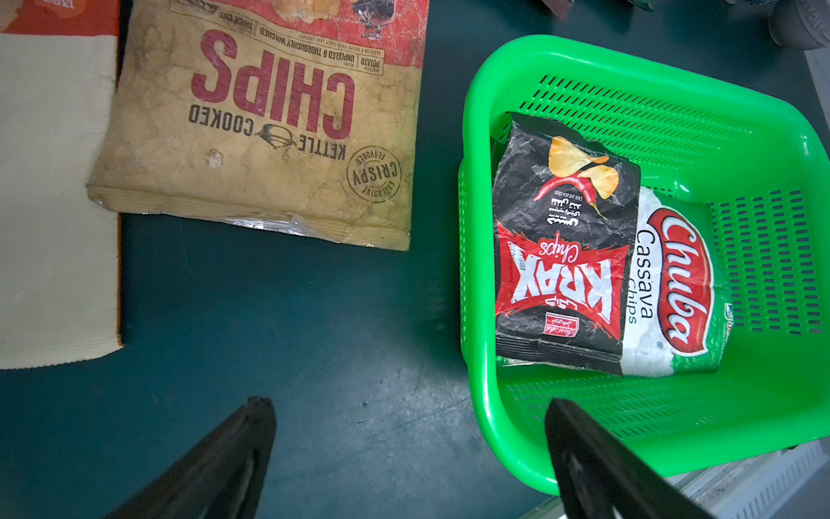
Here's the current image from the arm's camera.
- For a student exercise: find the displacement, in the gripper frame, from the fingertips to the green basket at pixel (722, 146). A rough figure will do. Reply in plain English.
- Looks like 11 in to the right, 2 in up and 8 in forward.
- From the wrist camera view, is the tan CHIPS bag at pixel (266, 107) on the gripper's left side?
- Yes
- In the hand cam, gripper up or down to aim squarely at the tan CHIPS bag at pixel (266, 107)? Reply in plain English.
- Move the hand up.
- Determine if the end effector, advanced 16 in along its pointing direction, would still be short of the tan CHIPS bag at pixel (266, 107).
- No
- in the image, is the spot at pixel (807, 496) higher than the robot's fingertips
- No.
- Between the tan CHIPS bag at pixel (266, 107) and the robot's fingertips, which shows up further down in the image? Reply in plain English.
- The robot's fingertips are further down in the image.
